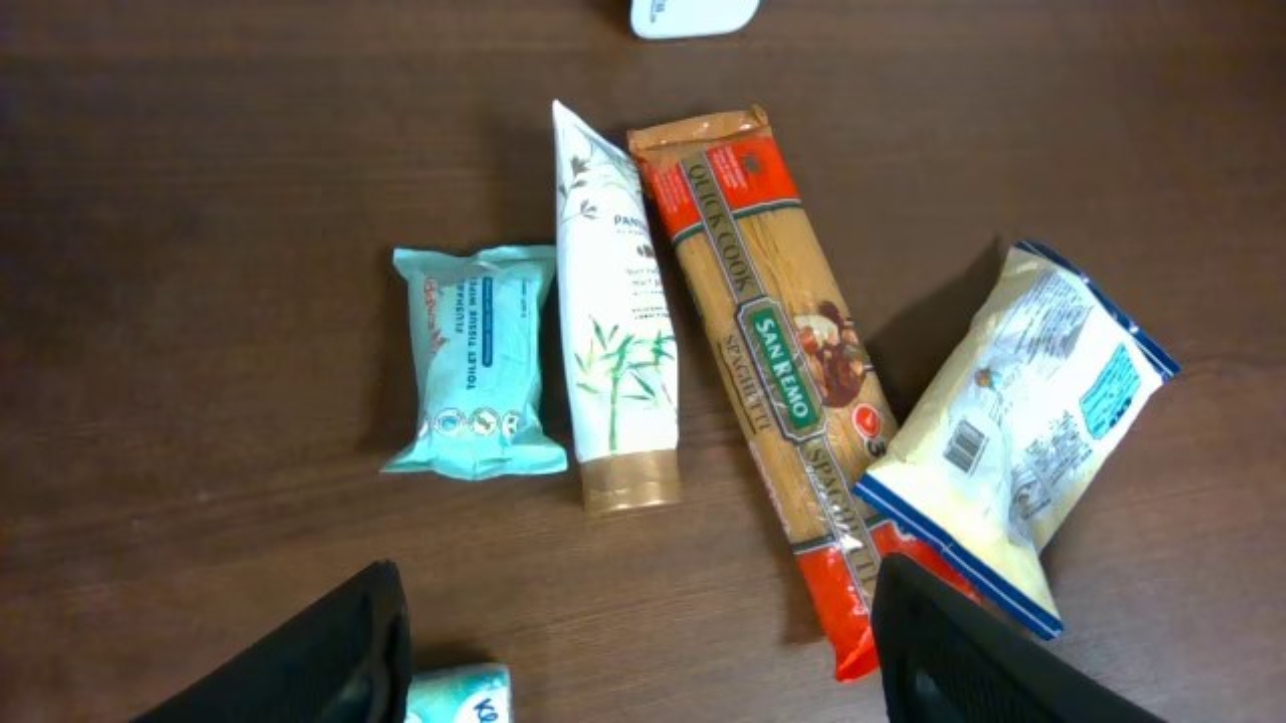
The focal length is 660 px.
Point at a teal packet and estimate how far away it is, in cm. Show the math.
Location: (475, 298)
Opposite edges: (475, 256), (475, 478)
Apparent span = 478 - 256 = 222 px
Physical span ≈ 11.4 cm
Distance from the camera = focal length · physical span / apparent span = 660 · 11.4 / 222 = 33.9 cm
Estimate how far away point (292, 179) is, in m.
0.36
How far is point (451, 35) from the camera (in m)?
0.41
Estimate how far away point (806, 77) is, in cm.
45.4
